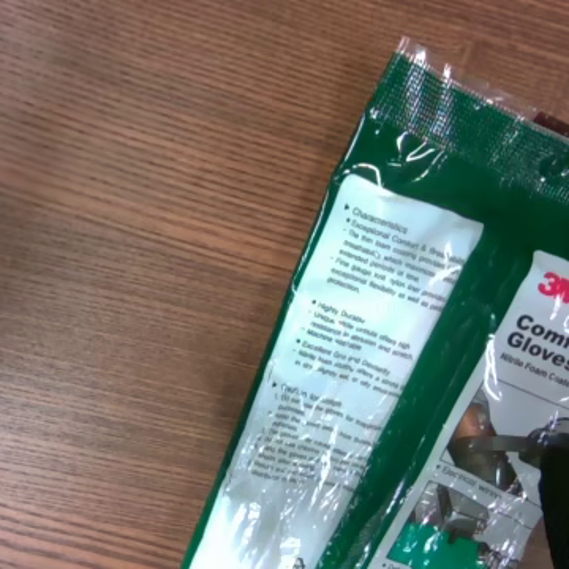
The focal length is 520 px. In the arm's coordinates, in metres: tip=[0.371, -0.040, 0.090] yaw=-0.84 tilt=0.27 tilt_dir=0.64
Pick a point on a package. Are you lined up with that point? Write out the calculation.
Package: pixel (504, 260)
Spot straight below the gripper: (265, 325)
Gap right in the image ≈ 0.082 m
Gap up in the image ≈ 0.027 m
Image right, in the arm's axes = (cos(yaw), sin(yaw)) = (cos(-0.84), sin(-0.84)) = (0.667, -0.745)
Image up, in the arm's axes = (-sin(yaw), cos(yaw)) = (0.745, 0.667)
Move = gap right × image right + gap up × image up = 0.082 × (0.667, -0.745) + 0.027 × (0.745, 0.667) = (0.075, -0.043) m
Goal = tip + move = (0.371, -0.040) + (0.075, -0.043) = (0.446, -0.083) m
Length of the move = √(0.075² + (-0.043)²) = 0.086 m
Lined up (within 0.02 m)? 0.086 ≥ 0.02, so no
